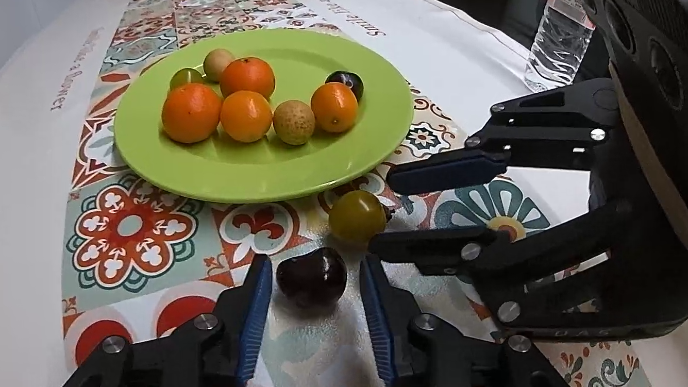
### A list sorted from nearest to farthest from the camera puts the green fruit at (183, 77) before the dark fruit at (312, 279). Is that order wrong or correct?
Wrong.

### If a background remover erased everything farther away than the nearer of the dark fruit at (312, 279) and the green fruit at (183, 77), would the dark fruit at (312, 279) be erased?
No.

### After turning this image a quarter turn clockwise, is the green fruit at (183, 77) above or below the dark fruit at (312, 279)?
Above.

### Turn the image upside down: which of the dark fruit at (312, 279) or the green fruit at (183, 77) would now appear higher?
The dark fruit.

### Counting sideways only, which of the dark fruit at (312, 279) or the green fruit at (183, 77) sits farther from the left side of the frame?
The dark fruit.

